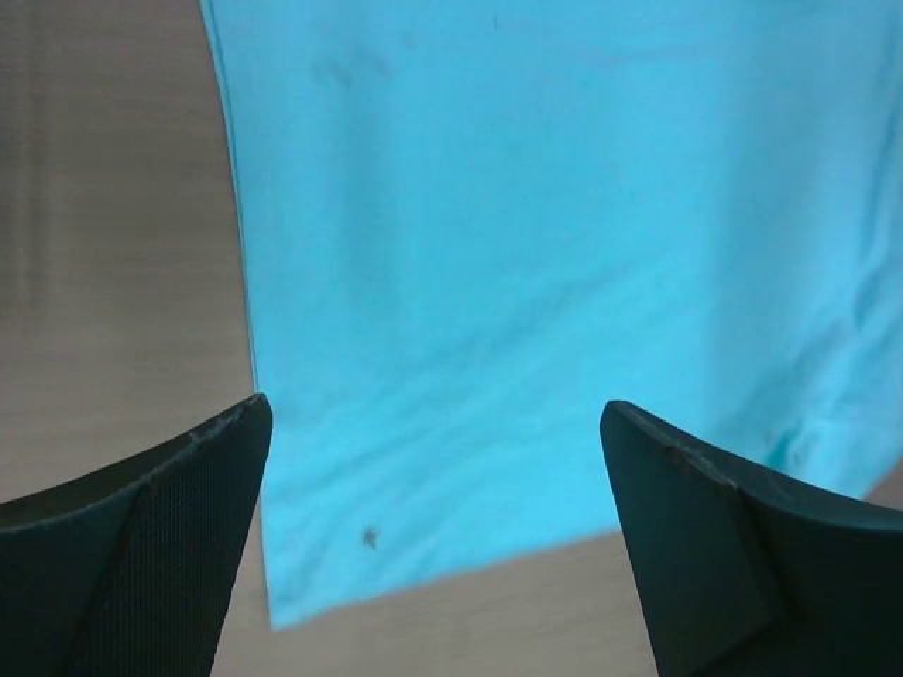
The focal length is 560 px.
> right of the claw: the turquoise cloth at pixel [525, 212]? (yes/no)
yes
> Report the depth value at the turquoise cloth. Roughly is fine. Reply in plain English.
Around 14 in.
